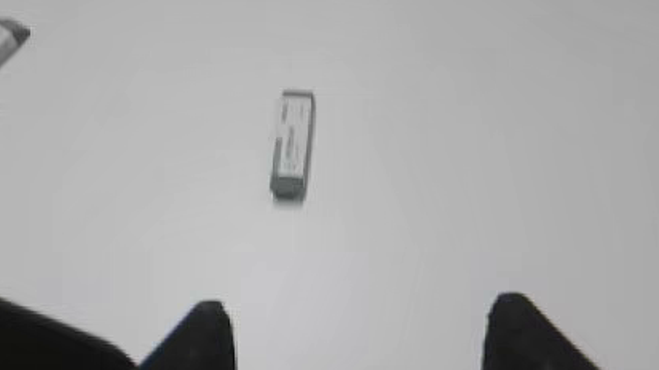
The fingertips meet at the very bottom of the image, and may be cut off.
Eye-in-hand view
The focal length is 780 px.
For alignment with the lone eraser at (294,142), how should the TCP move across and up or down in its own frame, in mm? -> left by 28 millimetres, down by 55 millimetres
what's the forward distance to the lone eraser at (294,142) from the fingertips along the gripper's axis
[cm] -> approx. 24.5 centimetres
